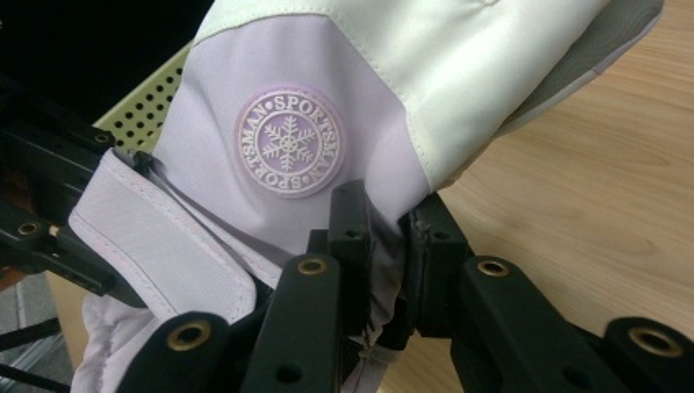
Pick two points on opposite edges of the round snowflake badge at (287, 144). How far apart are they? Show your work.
True size ≈ 2.6 cm
Opposite edges: (266, 187), (312, 95)
Size in pixels = √((312 − 266)² + (187 − 95)²) = 103 px
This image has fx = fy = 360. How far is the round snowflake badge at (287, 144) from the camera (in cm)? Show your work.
Distance from the camera = focal length × true size ÷ size in pixels = 360 × 2.6 ÷ 103 = 9.1 cm
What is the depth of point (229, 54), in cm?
9.0
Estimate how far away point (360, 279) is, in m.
0.078
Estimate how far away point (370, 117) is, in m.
0.089
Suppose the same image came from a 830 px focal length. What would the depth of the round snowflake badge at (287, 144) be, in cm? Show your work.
Distance from the camera = focal length × true size ÷ size in pixels = 830 × 2.6 ÷ 103 = 21.0 cm
